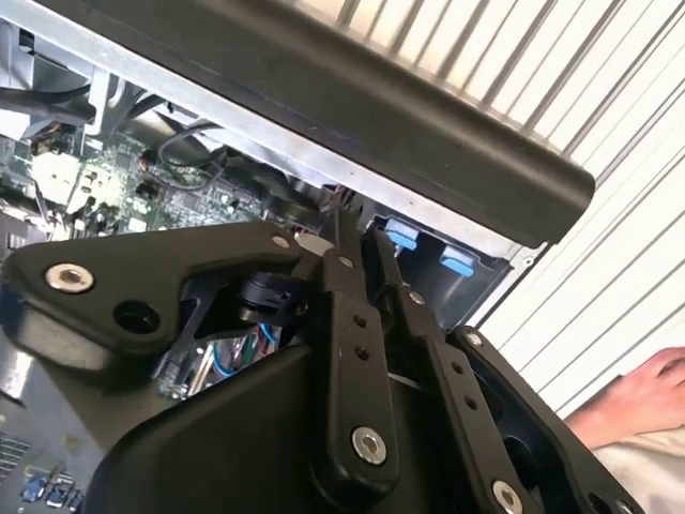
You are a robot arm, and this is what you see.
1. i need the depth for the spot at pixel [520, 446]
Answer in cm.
10 cm.
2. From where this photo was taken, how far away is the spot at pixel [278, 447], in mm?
67 mm.
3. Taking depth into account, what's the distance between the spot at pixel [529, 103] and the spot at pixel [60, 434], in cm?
34 cm.
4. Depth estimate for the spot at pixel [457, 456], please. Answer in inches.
3 in.
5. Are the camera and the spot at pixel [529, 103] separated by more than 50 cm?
No.
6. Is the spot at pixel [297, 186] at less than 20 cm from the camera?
No.
